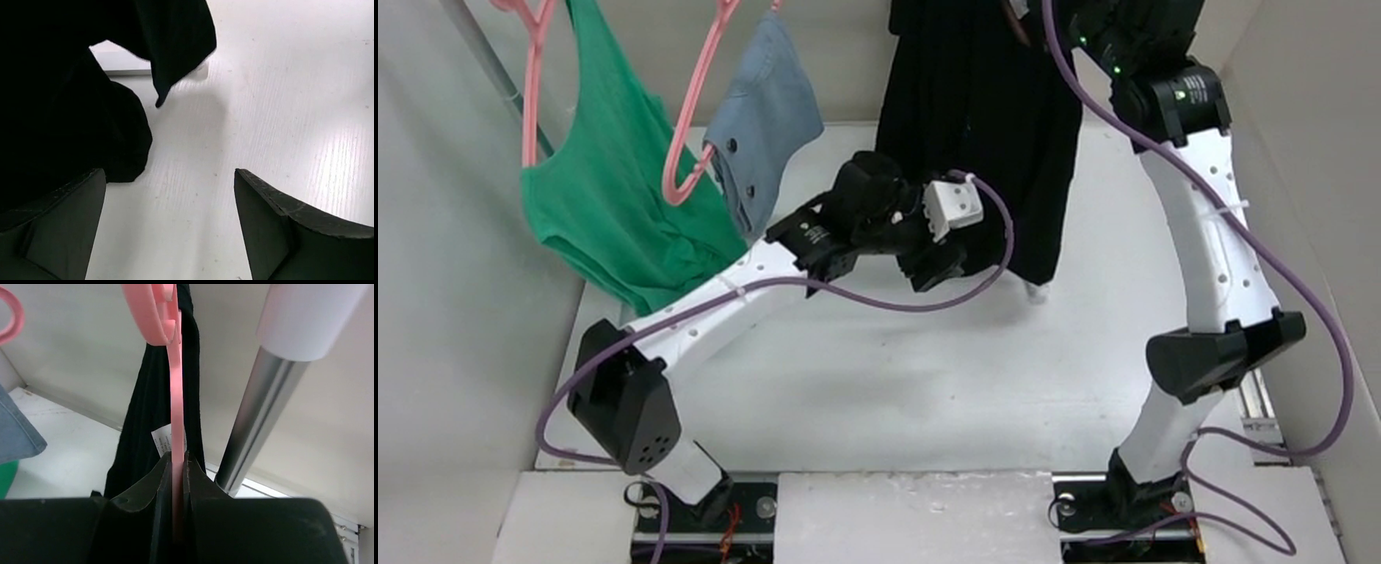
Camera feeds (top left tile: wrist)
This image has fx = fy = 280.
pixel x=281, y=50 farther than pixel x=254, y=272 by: 281 mm.
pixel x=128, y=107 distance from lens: 351 mm.
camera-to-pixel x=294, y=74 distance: 383 mm.
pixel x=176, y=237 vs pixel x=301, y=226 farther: Pixel x=176, y=237.
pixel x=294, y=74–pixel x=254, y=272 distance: 327 mm.
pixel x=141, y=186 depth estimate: 371 mm.
